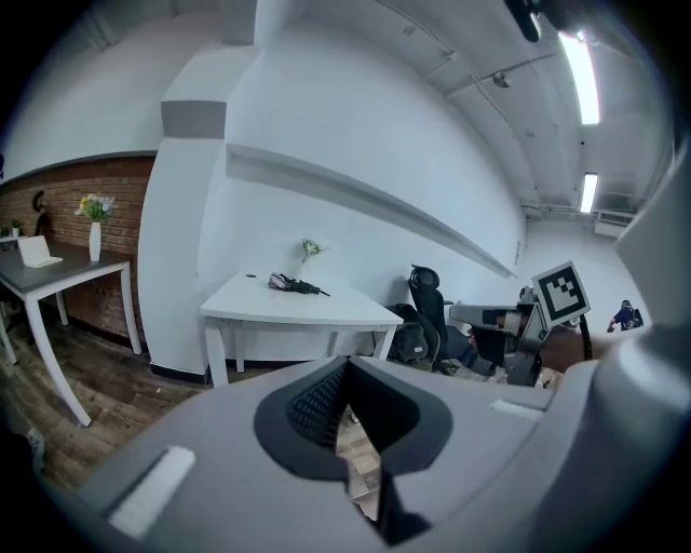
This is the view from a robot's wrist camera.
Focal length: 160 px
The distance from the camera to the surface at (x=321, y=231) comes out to 1089 mm.
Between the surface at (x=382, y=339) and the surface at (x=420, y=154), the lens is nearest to the surface at (x=382, y=339).
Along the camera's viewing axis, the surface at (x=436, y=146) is 1183 mm out.
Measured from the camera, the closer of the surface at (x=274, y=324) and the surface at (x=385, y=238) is the surface at (x=274, y=324).
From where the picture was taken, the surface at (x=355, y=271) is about 1255 mm away.
